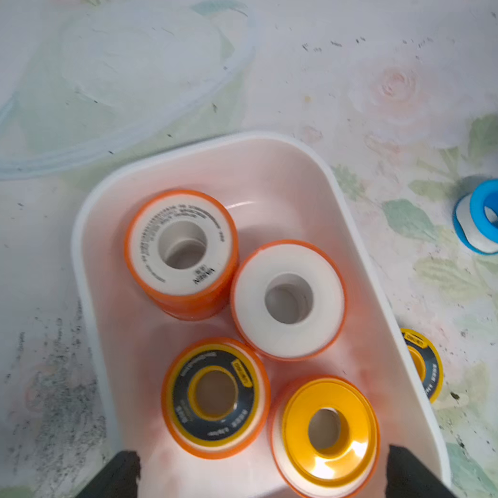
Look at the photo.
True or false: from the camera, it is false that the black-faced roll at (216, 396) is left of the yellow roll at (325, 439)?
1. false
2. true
1
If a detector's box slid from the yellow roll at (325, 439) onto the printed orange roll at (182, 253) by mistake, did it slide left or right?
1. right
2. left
2
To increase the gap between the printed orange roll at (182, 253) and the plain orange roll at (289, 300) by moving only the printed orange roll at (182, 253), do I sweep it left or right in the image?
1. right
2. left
2
